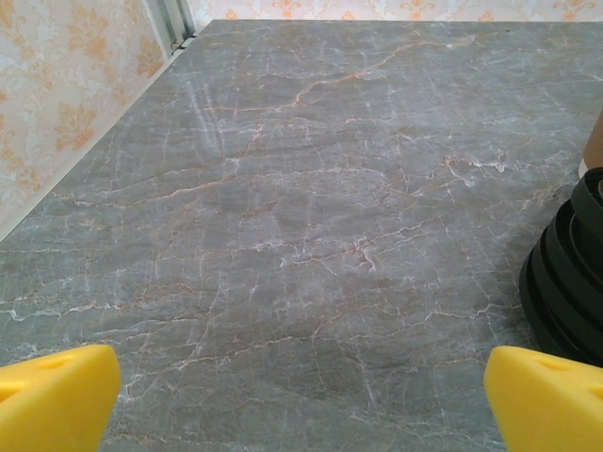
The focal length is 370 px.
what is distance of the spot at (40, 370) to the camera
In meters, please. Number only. 0.076
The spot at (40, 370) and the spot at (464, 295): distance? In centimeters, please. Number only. 17.0
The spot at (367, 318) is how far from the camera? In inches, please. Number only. 7.0
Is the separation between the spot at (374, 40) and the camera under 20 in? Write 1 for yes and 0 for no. 1
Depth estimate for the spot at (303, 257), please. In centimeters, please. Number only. 20.4
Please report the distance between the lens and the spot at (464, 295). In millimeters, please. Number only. 180
